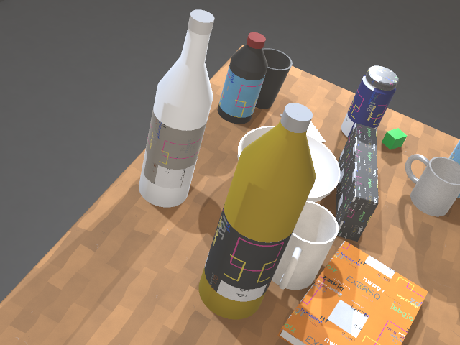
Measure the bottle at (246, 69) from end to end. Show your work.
Physical span ≈ 16.7 cm
Opposite edges: (231, 122), (258, 33)
Span in the image = √((258 − 231)² + (122 − 33)²) = 93 px
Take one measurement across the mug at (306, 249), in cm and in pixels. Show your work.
Physical span ≈ 12.3 cm
Opposite edges: (290, 289), (325, 208)
Span in the image = √((325 − 290)² + (289 − 208)²) = 88 px
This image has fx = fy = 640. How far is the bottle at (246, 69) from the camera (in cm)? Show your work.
Distance = focal length × physical span ÷ span in the image = 640 × 16.7 ÷ 93 = 114.9 cm
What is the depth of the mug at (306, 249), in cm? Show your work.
Distance = focal length × physical span ÷ span in the image = 640 × 12.3 ÷ 88 = 89.5 cm
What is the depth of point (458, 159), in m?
1.08
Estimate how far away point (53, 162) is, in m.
2.29
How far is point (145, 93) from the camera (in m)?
2.72
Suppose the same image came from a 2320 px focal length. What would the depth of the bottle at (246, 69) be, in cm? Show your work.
Distance = focal length × physical span ÷ span in the image = 2320 × 16.7 ÷ 93 = 416.6 cm
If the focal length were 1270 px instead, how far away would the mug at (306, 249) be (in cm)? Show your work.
Distance = focal length × physical span ÷ span in the image = 1270 × 12.3 ÷ 88 = 177.5 cm
